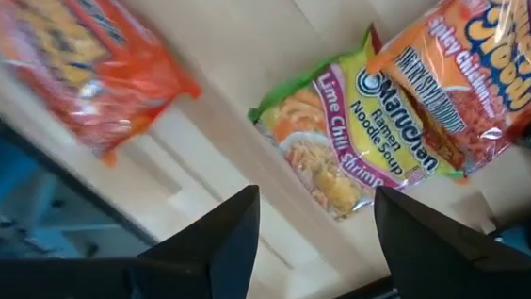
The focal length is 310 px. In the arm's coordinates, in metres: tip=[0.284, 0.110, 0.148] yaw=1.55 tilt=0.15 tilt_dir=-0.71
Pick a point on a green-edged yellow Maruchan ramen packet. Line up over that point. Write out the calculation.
Green-edged yellow Maruchan ramen packet: at (359, 141)
Spot straight below the gripper: (325, 93)
Error right in the image: about 0.027 m
Error up in the image: about -0.033 m
Image right, in the arm's axes = (cos(yaw), sin(yaw)) = (cos(1.55), sin(1.55)) = (0.021, 1.000)
Image up, in the arm's axes = (-sin(yaw), cos(yaw)) = (-1.000, 0.021)
Move = error right * image right + error up * image up = 0.027 * (0.021, 1.000) + (-0.033) * (-1.000, 0.021) = (0.034, 0.026) m
Goal = tip + move = (0.284, 0.110) + (0.034, 0.026) = (0.318, 0.136) m
Distance to move = sqrt(0.034^2 + 0.026^2) = 0.043 m
Lined up before the move (within 0.02 m)? 0.043 >= 0.02, so no
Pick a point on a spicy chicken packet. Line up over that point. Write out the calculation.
Spicy chicken packet: at (485, 60)
Spot straight below the gripper: (325, 93)
Error right in the image: about 0.097 m
Error up in the image: about 0.028 m
Image right, in the arm's axes = (cos(yaw), sin(yaw)) = (cos(1.55), sin(1.55)) = (0.021, 1.000)
Image up, in the arm's axes = (-sin(yaw), cos(yaw)) = (-1.000, 0.021)
Move = error right * image right + error up * image up = 0.097 * (0.021, 1.000) + 0.028 * (-1.000, 0.021) = (-0.026, 0.098) m
Goal = tip + move = (0.284, 0.110) + (-0.026, 0.098) = (0.258, 0.208) m
Distance to move = sqrt((-0.026)^2 + 0.098^2) = 0.101 m
Lined up before the move (within 0.02 m)? 0.101 >= 0.02, so no
